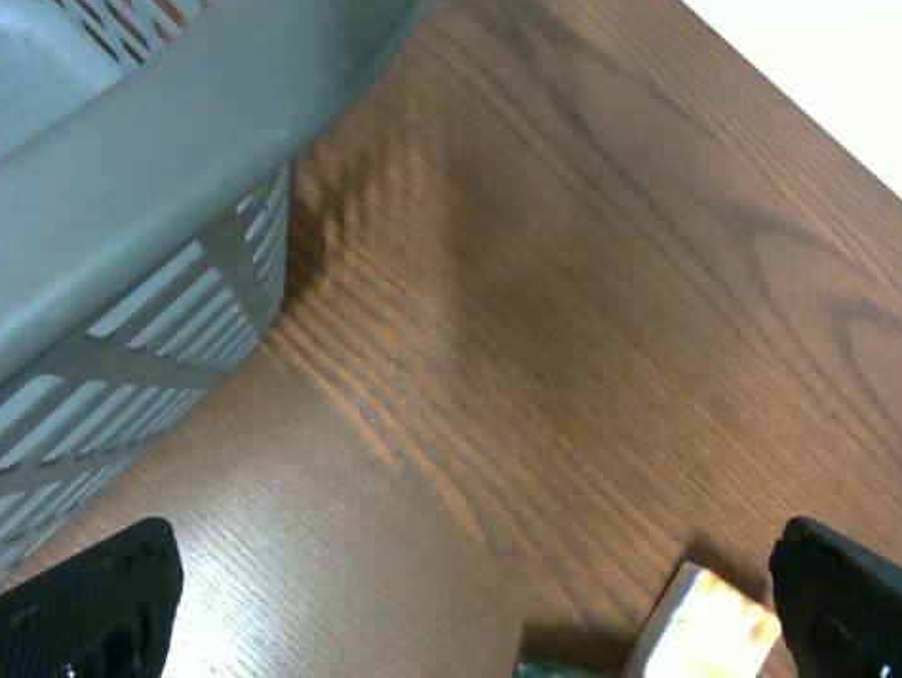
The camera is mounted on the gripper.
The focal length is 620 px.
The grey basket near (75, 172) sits 79 mm from the camera.
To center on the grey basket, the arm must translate left.
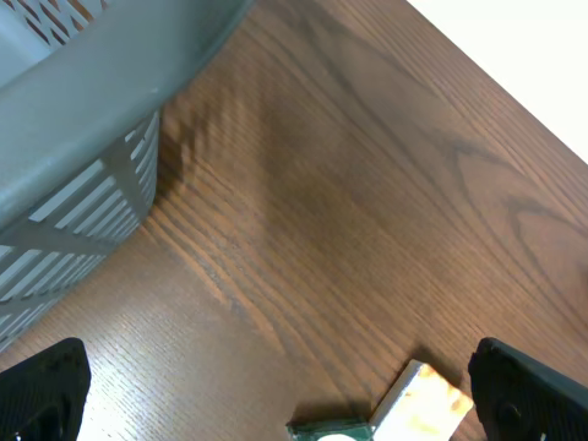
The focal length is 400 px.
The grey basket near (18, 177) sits 77 mm from the camera.
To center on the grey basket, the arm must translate left.
